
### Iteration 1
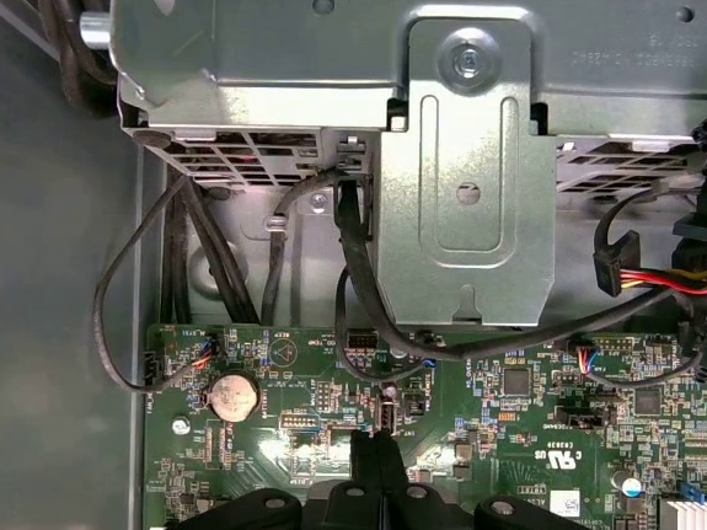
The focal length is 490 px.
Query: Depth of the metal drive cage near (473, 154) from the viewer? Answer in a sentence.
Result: Measured from the camera, the metal drive cage near (473, 154) is 13.6cm away.

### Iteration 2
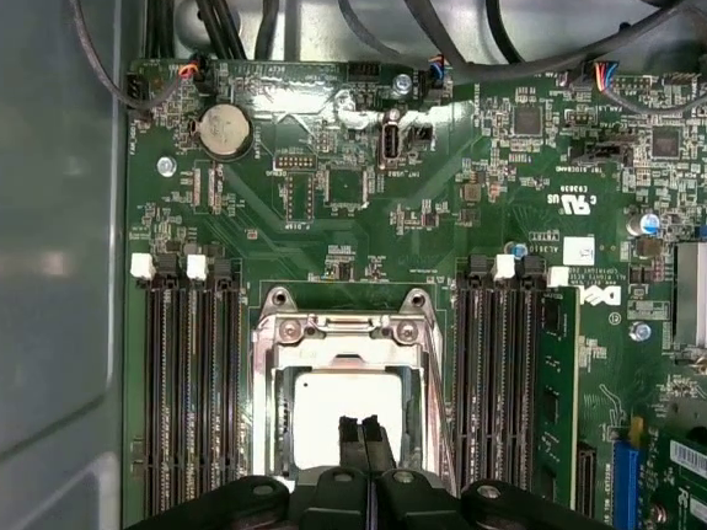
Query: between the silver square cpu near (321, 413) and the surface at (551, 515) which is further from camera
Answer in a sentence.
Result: Between the silver square cpu near (321, 413) and the surface at (551, 515), the object deeper in the scene is the silver square cpu near (321, 413).
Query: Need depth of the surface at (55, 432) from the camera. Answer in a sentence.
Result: The estimated depth of the surface at (55, 432) from the camera is 15.0cm.
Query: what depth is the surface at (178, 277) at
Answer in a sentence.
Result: The distance between the lens and the surface at (178, 277) is 18.4cm.
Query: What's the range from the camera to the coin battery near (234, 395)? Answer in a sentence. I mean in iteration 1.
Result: The distance between the lens and the coin battery near (234, 395) is 20.7cm.
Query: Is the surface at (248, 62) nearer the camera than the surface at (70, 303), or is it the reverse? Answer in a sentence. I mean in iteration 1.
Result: Of the surface at (248, 62) and the surface at (70, 303), the lower depth value goes to the surface at (248, 62).
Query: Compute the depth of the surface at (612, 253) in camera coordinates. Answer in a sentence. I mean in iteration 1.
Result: The photo places the surface at (612, 253) at a depth of 17.7cm.
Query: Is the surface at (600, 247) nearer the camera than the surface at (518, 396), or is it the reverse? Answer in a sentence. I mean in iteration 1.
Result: For the surface at (600, 247) versus the surface at (518, 396), closer to the camera is the surface at (600, 247).
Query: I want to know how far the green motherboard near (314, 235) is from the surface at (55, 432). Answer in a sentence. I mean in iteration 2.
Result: The straight-line distance between the green motherboard near (314, 235) and the surface at (55, 432) is 11.4cm.
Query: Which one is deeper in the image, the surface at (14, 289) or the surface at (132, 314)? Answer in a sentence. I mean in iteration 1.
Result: Between the surface at (132, 314) and the surface at (14, 289), the more distant from the lens is the surface at (132, 314).
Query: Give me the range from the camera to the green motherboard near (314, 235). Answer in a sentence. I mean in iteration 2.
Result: Judging by eye, the green motherboard near (314, 235) is 20.0cm from the camera.
